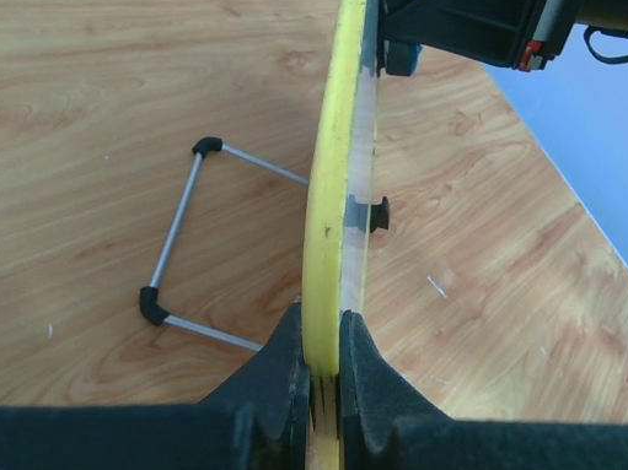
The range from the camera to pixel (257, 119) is 18 in.
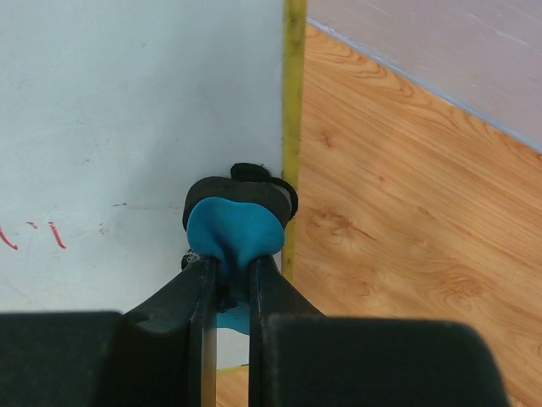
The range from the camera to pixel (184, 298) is 3 in.
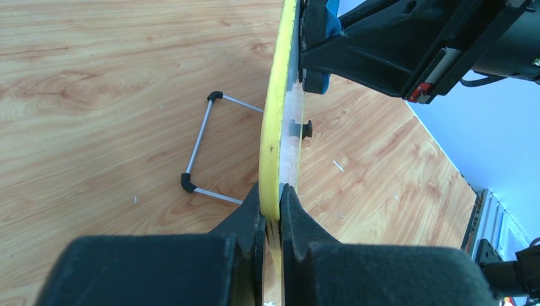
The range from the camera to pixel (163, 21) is 16 in.
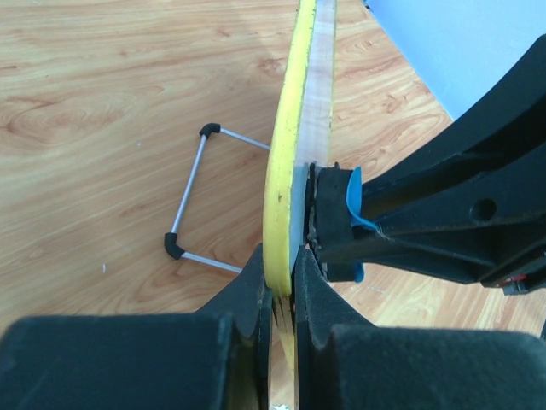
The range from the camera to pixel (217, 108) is 17 in.
